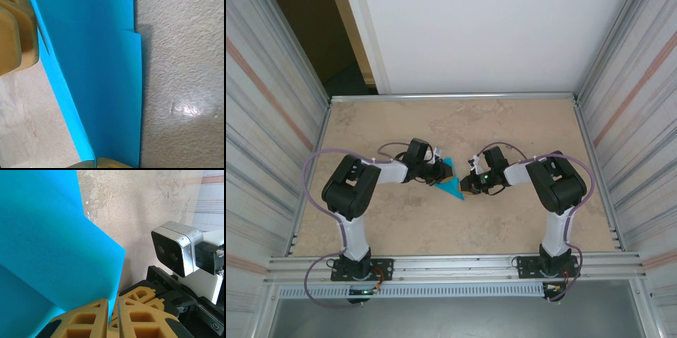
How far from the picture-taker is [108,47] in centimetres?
7.5

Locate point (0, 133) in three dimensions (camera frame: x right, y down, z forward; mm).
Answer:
(-152, 68, 324)

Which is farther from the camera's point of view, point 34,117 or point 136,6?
point 34,117

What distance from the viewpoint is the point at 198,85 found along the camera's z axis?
60 mm

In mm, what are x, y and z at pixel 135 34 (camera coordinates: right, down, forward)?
(7, -14, 71)

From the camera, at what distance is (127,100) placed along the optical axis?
0.077m

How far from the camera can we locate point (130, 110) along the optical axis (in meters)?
0.078

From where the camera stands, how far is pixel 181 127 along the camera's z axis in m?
0.067

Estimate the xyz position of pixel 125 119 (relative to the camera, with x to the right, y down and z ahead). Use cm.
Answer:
(0.4, 1.1, 8.0)

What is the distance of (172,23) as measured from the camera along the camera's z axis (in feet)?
0.206

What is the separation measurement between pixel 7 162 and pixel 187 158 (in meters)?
0.315

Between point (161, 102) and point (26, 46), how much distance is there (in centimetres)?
4.3

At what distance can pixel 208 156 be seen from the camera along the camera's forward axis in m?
0.062

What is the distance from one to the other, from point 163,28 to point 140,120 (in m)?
0.029

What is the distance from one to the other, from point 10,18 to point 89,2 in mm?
23

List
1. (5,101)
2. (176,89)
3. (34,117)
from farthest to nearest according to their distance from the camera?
(5,101), (34,117), (176,89)

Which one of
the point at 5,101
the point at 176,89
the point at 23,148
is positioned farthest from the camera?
the point at 5,101

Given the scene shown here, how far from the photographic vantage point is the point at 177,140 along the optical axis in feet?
0.226

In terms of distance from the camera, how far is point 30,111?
18.3 cm

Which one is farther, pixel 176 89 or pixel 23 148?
pixel 23 148

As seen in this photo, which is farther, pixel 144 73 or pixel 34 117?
pixel 34 117

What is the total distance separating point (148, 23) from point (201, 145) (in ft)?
0.115

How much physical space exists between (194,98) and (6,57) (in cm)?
5.0
